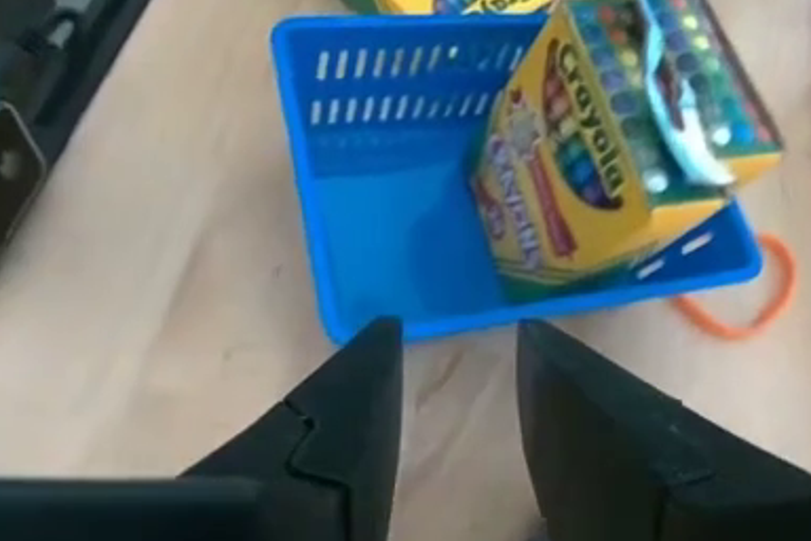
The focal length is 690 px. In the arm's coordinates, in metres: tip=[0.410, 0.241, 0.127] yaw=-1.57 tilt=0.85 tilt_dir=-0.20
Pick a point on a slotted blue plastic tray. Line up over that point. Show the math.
Slotted blue plastic tray: at (434, 244)
Where the gripper would land: (347, 464)
Error right in the image ~ 0.031 m
Error up in the image ~ 0.084 m
Image right, in the arm's axes = (cos(yaw), sin(yaw)) = (cos(-1.57), sin(-1.57)) = (0.001, -1.000)
Image up, in the arm's axes = (-sin(yaw), cos(yaw)) = (1.000, 0.001)
Move = error right * image right + error up * image up = 0.031 * (0.001, -1.000) + 0.084 * (1.000, 0.001) = (0.084, -0.031) m
Goal = tip + move = (0.410, 0.241) + (0.084, -0.031) = (0.494, 0.210) m
Distance to move = sqrt(0.084**2 + (-0.031)**2) = 0.090 m
Lined up before the move (within 0.02 m)? 0.090 >= 0.02, so no
